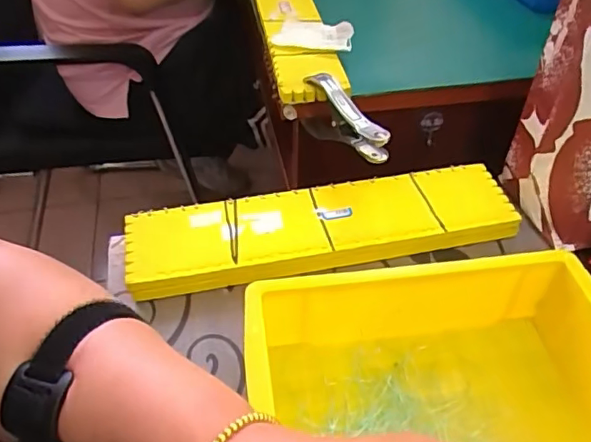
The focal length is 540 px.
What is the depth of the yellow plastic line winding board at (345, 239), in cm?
48.9
